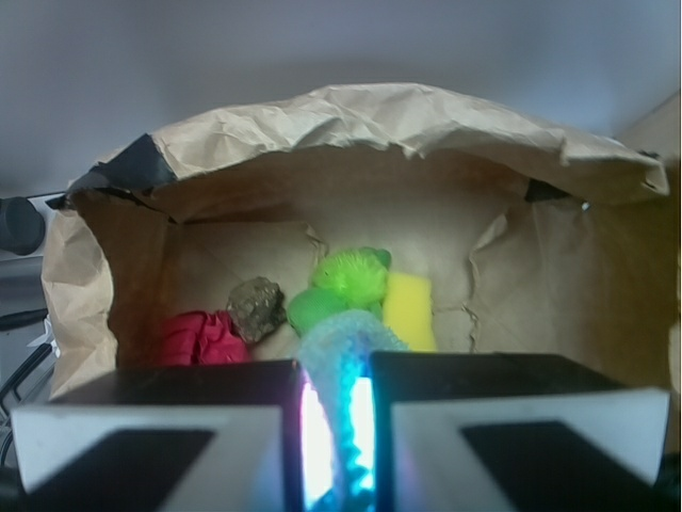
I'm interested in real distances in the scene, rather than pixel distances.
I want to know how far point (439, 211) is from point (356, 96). 127 mm.
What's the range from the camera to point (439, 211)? 237 mm.
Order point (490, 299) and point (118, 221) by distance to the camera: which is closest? Point (118, 221).
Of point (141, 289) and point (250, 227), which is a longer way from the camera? Point (250, 227).
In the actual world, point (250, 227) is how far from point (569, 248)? 206 mm.
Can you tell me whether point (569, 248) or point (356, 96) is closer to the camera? Point (356, 96).
